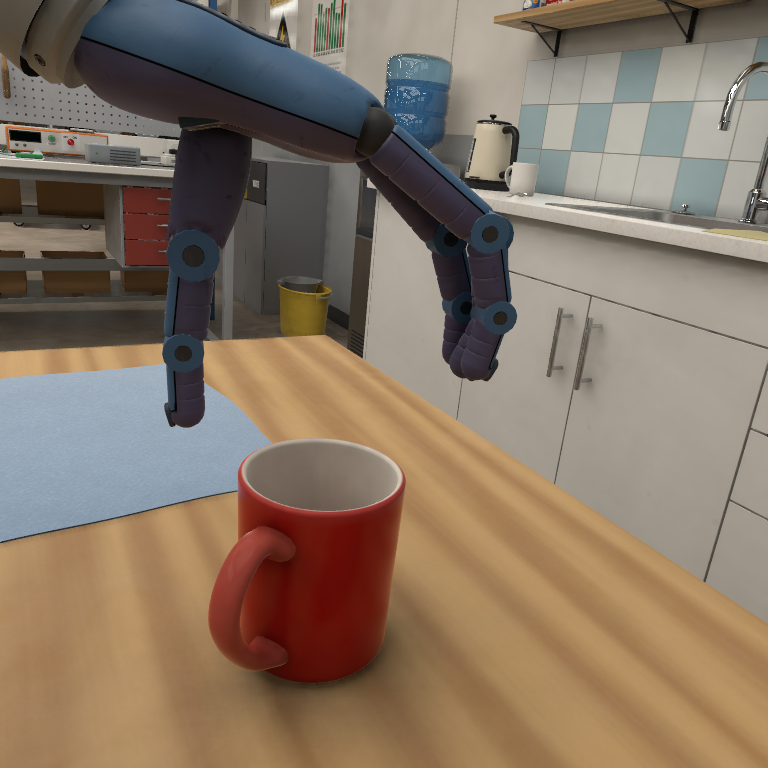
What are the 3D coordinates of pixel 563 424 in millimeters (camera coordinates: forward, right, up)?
(1606, 435, -98)

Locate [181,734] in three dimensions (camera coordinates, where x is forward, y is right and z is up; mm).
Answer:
(284, -87, -150)

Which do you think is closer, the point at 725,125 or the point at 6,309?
the point at 725,125

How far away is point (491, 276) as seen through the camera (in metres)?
0.26

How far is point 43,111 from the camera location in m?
3.08

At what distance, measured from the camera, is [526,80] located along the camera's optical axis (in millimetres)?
2438

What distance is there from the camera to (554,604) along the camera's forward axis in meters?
0.39

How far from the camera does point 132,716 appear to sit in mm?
290

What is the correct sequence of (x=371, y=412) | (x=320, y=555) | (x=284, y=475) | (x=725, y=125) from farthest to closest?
(x=725, y=125) > (x=371, y=412) > (x=284, y=475) > (x=320, y=555)

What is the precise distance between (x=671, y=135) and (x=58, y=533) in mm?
2019

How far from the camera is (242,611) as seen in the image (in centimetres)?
32.2

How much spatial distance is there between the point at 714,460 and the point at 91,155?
8.311 feet

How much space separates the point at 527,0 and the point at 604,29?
0.932 feet

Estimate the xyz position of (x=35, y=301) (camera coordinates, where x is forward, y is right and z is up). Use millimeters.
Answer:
(3356, -1765, 418)

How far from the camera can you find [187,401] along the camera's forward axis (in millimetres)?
282

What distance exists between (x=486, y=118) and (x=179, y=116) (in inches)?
104.84

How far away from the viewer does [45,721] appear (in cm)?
28.4

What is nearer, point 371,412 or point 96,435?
point 96,435

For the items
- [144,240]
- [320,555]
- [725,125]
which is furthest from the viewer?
[144,240]

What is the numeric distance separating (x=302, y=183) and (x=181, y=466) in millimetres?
3618

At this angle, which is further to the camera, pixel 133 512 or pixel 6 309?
pixel 6 309

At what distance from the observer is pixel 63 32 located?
20.3 cm

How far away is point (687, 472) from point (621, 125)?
1.26 m
